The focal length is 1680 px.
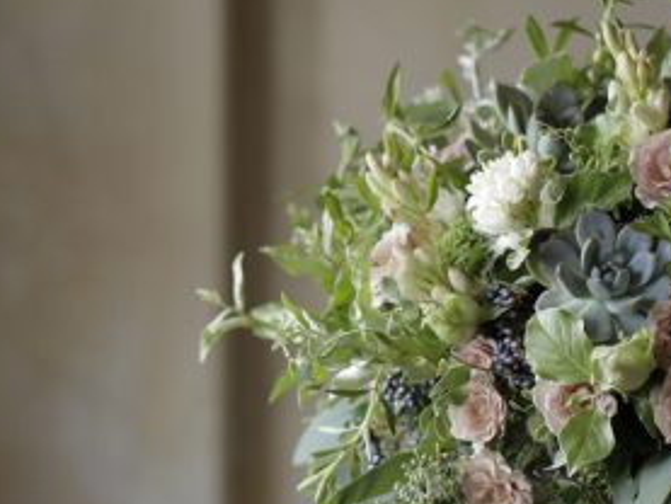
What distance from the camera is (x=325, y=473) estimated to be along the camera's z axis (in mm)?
1598

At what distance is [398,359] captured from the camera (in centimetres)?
157

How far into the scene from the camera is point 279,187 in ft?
10.6

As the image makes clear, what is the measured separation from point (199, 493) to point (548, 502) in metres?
1.70

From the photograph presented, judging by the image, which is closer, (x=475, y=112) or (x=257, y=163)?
(x=475, y=112)

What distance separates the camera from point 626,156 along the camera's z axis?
1545 mm

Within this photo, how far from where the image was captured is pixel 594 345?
1.47 meters

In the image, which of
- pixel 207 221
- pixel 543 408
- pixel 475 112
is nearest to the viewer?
pixel 543 408

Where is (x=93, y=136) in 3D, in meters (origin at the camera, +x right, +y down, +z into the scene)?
(-0.46, -0.22, 3.17)

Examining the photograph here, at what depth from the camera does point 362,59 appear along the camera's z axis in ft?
10.5

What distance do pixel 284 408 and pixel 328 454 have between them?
163cm

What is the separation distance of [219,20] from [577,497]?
181 cm

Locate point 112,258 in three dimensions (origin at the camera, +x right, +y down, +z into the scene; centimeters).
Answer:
(-42, 1, 317)

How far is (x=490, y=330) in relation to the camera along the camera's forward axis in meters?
1.58

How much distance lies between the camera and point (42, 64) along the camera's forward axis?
10.4 feet

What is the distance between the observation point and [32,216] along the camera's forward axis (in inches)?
125

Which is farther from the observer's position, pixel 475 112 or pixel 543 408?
pixel 475 112

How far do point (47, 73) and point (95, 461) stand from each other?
744 millimetres

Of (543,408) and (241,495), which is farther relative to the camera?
(241,495)

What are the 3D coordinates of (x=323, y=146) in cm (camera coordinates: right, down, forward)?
(-2, -20, 323)

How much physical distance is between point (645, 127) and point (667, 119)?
3 centimetres

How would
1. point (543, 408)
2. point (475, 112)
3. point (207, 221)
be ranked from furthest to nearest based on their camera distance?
point (207, 221), point (475, 112), point (543, 408)

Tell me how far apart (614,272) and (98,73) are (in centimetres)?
186
